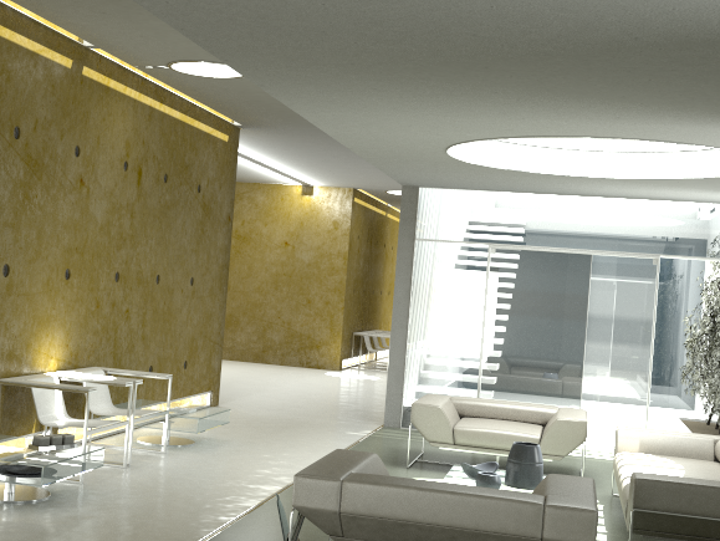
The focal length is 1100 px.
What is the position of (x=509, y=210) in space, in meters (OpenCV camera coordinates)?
(1.62, -0.65, 12.17)

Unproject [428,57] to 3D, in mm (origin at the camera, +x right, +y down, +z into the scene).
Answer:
(340, -1065, 5561)

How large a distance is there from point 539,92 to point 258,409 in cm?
745

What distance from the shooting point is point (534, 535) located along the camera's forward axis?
5268 mm

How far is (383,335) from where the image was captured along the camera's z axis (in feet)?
69.6

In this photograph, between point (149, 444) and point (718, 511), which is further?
point (149, 444)

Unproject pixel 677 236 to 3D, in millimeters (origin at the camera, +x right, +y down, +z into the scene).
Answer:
(3328, -353, 11833)

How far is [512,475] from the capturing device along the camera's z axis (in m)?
7.84

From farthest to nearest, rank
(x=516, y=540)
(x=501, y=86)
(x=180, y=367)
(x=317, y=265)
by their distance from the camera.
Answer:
(x=317, y=265)
(x=180, y=367)
(x=501, y=86)
(x=516, y=540)

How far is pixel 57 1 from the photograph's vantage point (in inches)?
291

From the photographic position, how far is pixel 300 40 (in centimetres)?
535

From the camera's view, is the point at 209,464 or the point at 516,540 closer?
the point at 516,540

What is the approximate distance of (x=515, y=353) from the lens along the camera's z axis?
12.1m

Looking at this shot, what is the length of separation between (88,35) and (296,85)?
2.59 m

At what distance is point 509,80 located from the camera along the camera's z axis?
19.7 feet

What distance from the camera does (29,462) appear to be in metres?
6.66

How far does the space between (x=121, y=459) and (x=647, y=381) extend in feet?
19.1

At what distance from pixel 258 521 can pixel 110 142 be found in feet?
13.1

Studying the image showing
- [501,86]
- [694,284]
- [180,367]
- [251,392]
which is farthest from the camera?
[694,284]

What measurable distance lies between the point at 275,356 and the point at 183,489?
12.2 meters

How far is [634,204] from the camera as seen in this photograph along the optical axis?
1193 centimetres

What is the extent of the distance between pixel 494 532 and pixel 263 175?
14010mm

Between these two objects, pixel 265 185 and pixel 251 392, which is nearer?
pixel 251 392
